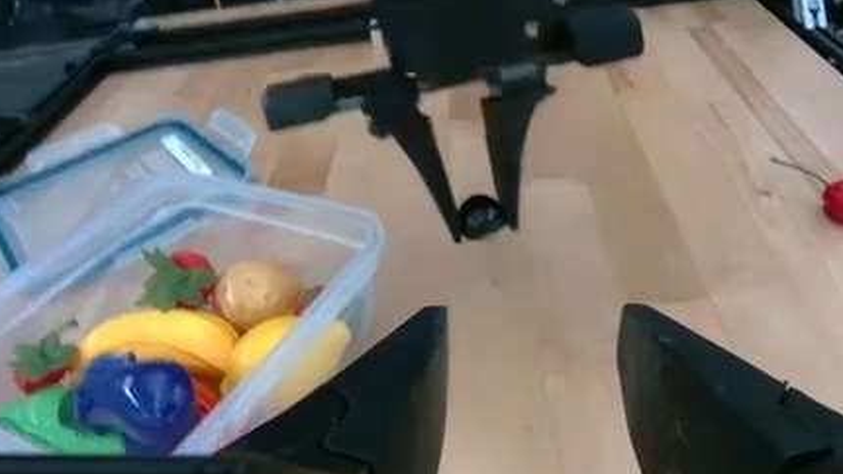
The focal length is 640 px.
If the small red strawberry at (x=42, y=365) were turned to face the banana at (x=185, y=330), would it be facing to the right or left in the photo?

Right

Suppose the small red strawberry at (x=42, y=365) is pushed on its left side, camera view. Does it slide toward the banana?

Yes

